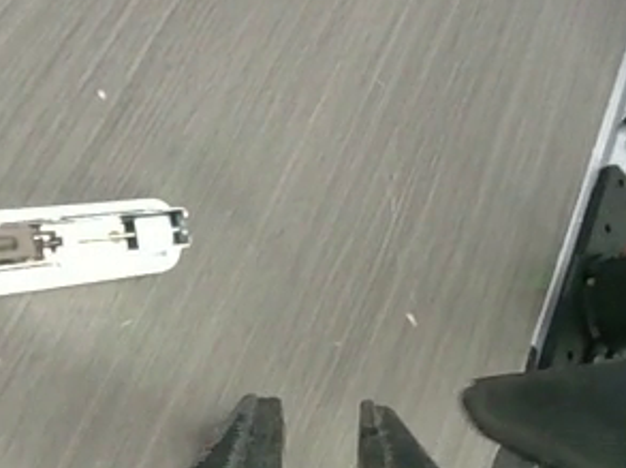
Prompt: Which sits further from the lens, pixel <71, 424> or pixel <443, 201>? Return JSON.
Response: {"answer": "pixel <443, 201>"}

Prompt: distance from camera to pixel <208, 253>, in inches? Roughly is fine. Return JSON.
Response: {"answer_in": 14}

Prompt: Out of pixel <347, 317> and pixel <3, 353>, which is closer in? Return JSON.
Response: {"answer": "pixel <3, 353>"}

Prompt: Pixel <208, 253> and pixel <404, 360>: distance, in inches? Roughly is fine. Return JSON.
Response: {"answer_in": 5}

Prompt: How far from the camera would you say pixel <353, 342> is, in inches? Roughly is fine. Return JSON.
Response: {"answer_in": 16}

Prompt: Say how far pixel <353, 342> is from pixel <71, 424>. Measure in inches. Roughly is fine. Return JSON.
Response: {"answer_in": 6}

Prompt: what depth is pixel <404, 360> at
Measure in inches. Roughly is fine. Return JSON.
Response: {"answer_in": 17}

